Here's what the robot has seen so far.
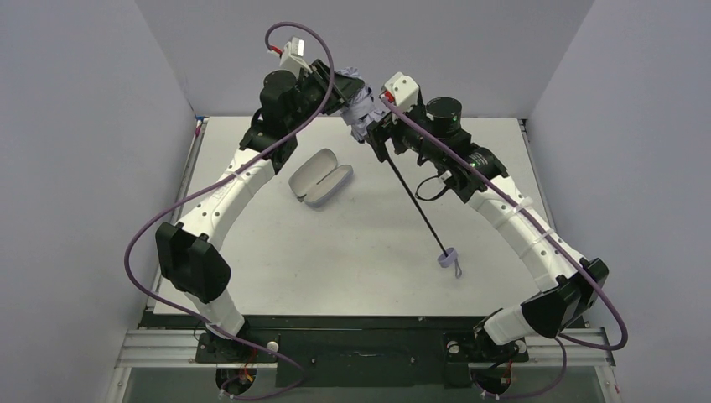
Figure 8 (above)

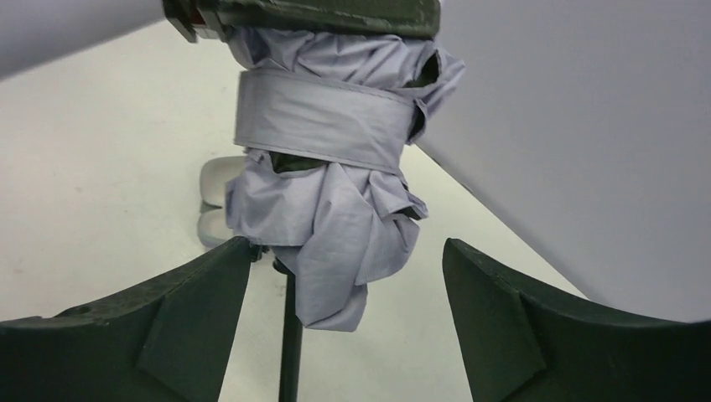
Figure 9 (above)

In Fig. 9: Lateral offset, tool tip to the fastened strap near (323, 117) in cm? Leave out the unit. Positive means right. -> -0.7
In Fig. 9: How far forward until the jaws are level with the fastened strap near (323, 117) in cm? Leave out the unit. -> 2.6
